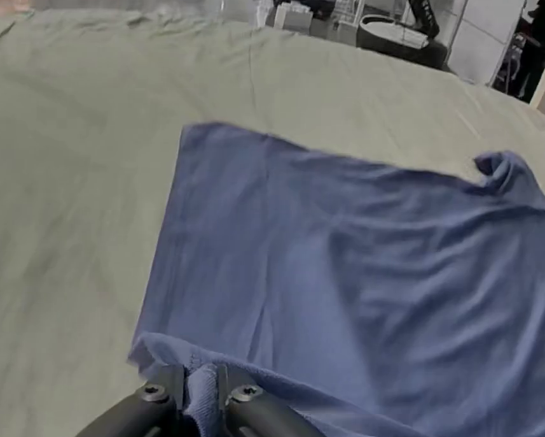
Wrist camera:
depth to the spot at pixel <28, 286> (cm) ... 22
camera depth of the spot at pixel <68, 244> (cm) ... 26
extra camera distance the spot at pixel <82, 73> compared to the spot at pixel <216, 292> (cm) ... 23
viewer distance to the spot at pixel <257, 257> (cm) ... 31
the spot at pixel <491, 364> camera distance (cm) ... 28
